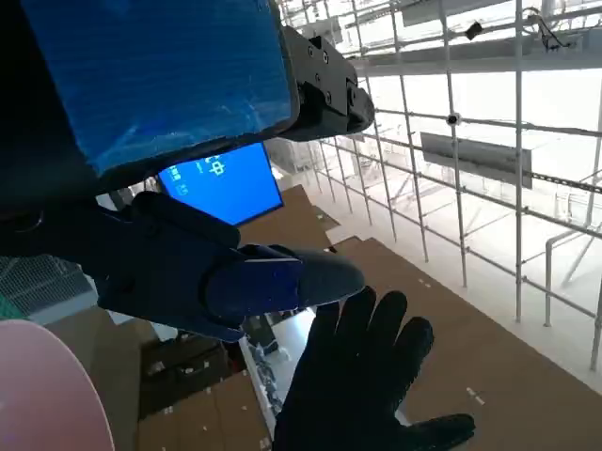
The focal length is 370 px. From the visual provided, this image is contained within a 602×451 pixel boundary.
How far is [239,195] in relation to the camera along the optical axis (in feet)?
4.197

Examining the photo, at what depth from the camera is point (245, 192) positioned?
4.217ft
